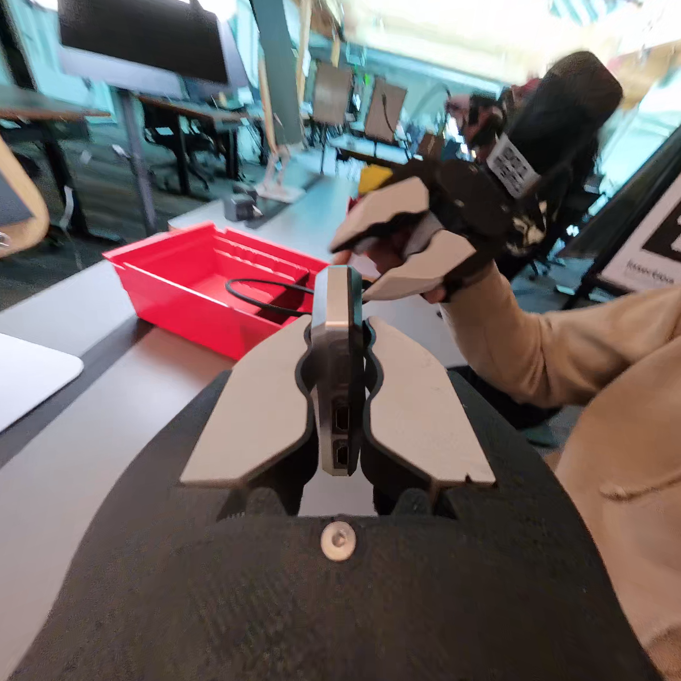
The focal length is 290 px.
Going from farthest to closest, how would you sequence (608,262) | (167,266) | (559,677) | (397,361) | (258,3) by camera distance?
(258,3), (608,262), (167,266), (397,361), (559,677)

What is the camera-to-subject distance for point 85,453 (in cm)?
29.8

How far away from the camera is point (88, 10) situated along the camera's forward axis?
305 mm

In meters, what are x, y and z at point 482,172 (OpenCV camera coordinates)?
(0.113, -0.134, 0.235)

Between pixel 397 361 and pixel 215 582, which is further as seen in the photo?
pixel 397 361

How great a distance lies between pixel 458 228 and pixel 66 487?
1.348ft

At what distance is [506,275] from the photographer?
3.502 ft

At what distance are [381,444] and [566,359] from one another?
1.418 feet

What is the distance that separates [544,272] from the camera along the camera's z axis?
10.790 feet

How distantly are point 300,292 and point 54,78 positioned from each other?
5921 mm

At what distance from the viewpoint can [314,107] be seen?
2118 mm

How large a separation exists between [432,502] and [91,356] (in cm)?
48.0

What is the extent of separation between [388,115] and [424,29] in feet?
13.408

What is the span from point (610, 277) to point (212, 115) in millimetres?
3156

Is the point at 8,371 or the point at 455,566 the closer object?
the point at 455,566

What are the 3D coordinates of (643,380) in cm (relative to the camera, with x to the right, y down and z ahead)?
(32.2, 4.3, 31.2)

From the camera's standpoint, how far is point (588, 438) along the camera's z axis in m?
0.340

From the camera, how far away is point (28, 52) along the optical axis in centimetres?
346.2

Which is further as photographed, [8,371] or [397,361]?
[8,371]

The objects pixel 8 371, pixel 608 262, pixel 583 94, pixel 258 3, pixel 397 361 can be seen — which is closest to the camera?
pixel 397 361

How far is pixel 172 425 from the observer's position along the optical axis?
0.075m

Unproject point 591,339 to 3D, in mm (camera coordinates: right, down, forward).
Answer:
(316, -1, 370)

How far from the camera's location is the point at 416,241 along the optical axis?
23.8cm
